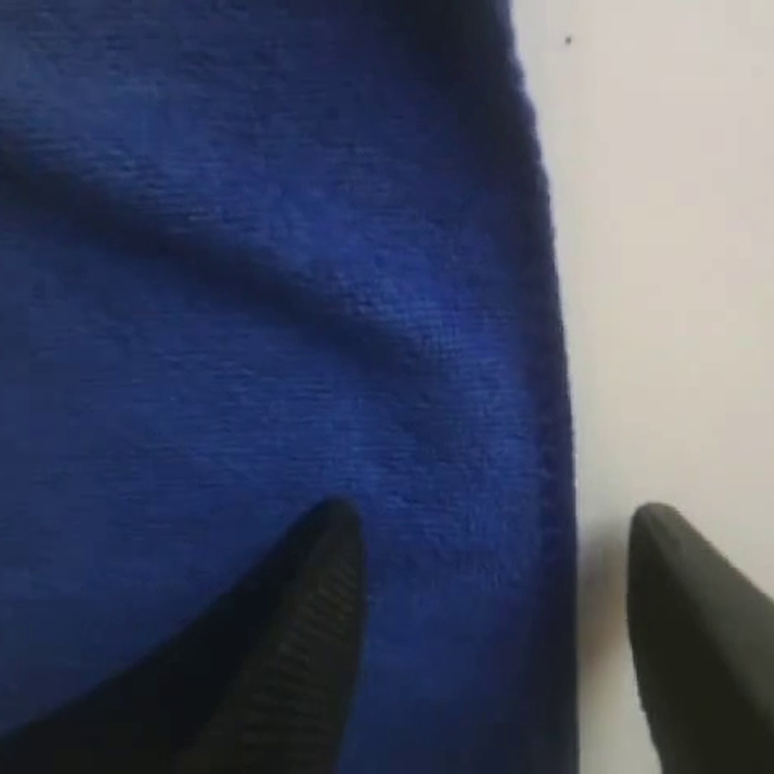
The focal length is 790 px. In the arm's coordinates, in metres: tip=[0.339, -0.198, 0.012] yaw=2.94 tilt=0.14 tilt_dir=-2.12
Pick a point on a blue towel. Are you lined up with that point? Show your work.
Blue towel: pixel (265, 266)
Spot straight below the gripper: (499, 561)
Gap right in the picture ≈ -0.035 m
Gap up in the picture ≈ 0.045 m
Picture right, in the arm's axes = (cos(yaw), sin(yaw)) = (cos(2.94), sin(2.94)) = (-0.980, 0.200)
Picture up, in the arm's axes = (-sin(yaw), cos(yaw)) = (-0.200, -0.980)
Move = gap right × picture right + gap up × picture up = -0.035 × (-0.980, 0.200) + 0.045 × (-0.200, -0.980) = (0.025, -0.051) m
Goal = tip + move = (0.339, -0.198) + (0.025, -0.051) = (0.364, -0.249) m
Distance to move = √(0.025² + (-0.051)²) = 0.057 m
Lined up (within 0.02 m)? 0.057 ≥ 0.02, so no
